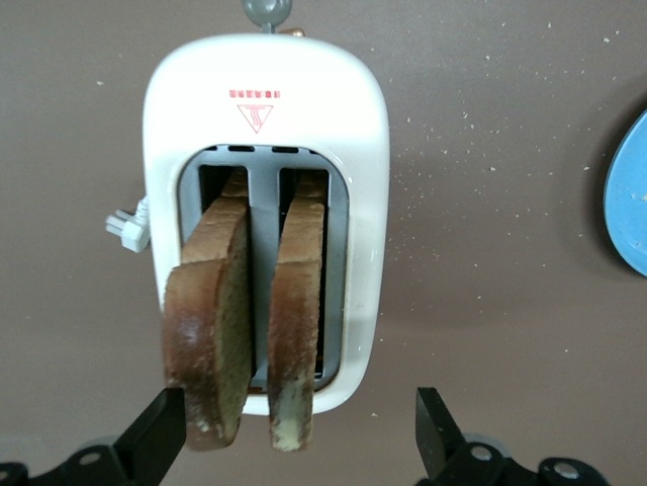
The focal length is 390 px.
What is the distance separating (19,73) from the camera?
329 mm

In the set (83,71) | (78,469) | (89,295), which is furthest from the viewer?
(89,295)

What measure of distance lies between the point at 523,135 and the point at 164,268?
307 millimetres

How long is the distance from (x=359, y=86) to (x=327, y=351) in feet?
0.482

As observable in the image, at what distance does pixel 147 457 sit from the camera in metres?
0.119

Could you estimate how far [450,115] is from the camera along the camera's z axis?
1.095 feet

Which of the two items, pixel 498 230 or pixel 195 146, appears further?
pixel 498 230

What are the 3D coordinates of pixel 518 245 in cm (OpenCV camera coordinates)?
(18.3, -0.2, 37.3)

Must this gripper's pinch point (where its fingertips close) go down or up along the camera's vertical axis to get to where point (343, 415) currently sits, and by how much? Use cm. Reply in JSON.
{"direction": "down", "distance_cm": 13.1}

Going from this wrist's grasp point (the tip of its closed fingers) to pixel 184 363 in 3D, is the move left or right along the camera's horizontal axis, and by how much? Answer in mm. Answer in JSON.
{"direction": "left", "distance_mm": 42}

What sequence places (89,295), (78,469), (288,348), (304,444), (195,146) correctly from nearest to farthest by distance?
(78,469), (288,348), (304,444), (195,146), (89,295)

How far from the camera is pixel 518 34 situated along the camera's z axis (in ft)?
1.021

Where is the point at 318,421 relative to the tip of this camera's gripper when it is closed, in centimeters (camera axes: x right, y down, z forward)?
(0.1, 14.0, 29.0)

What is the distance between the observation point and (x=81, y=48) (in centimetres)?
32.2

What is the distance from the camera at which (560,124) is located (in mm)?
334

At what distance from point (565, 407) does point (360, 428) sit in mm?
233

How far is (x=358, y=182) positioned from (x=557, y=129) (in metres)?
0.241

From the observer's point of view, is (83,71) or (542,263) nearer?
(83,71)

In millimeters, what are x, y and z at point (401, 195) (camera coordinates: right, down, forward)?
(69, -47, 359)

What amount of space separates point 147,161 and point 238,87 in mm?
60

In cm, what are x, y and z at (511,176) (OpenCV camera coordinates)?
(16.5, -6.3, 35.0)

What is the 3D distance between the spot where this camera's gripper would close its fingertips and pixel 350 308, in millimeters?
66

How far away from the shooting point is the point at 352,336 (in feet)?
0.741

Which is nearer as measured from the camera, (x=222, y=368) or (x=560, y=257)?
(x=222, y=368)

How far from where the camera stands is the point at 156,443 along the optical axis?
0.125 m

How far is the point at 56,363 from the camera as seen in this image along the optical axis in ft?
1.425

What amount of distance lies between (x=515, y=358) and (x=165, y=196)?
38.6 cm
